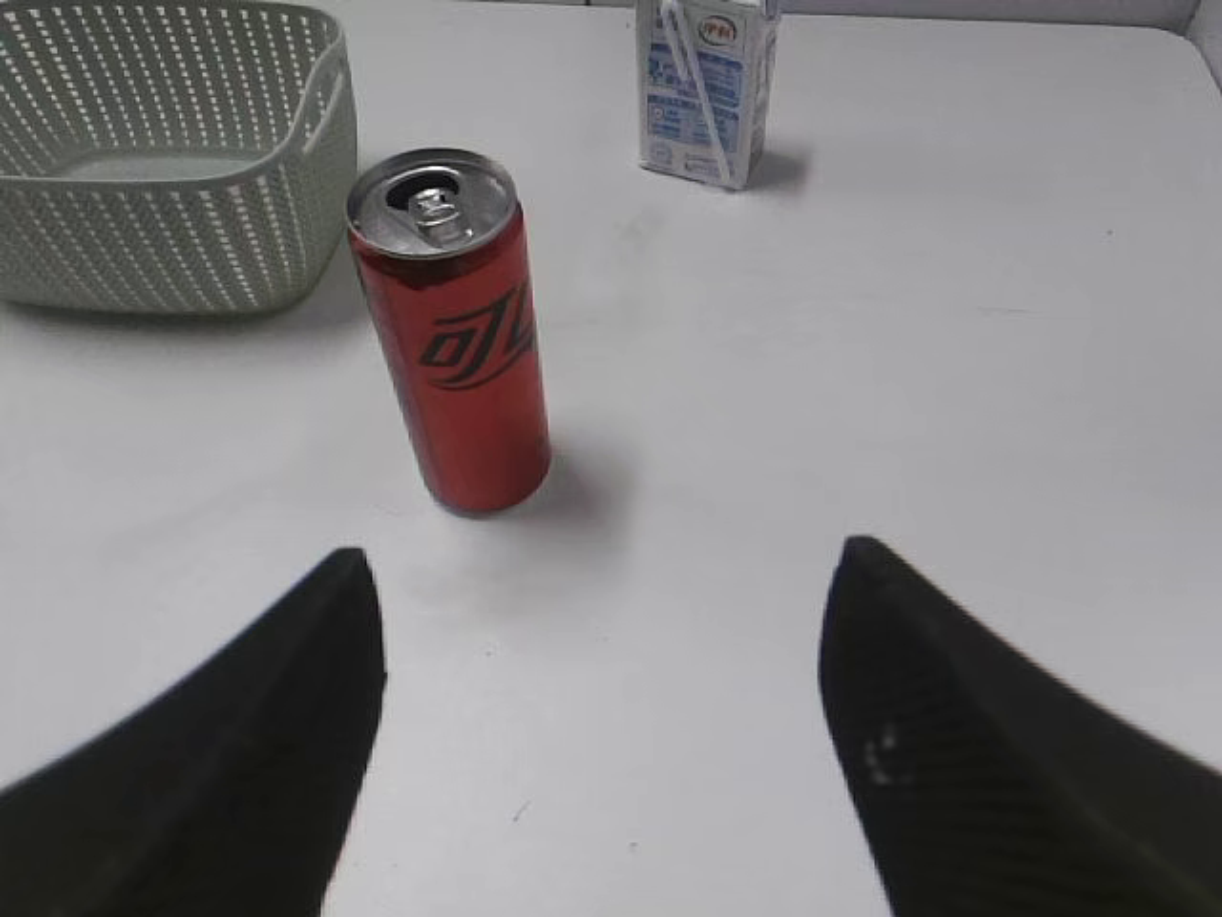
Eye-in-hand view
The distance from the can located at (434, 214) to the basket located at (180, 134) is 13.5in.
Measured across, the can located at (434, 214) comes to 2.0in.
